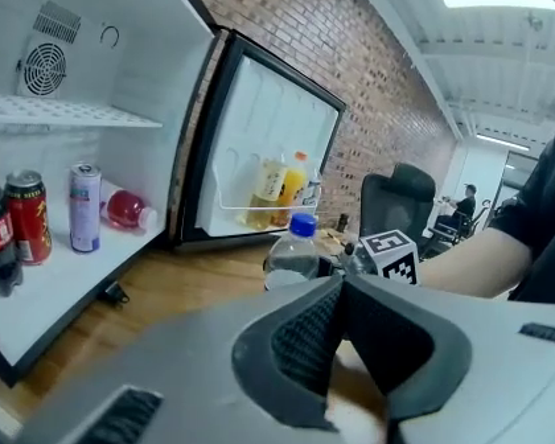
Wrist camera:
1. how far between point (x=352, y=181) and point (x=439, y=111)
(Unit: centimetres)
Estimated: 247.5 cm.
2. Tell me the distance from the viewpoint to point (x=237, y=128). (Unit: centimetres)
That's 41.1 cm.
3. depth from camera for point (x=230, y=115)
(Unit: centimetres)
The depth is 38.6 cm.
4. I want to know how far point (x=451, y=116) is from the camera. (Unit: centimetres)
Its depth is about 256.0 cm.
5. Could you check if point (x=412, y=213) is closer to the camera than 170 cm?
Yes
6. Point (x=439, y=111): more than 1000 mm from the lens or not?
Yes
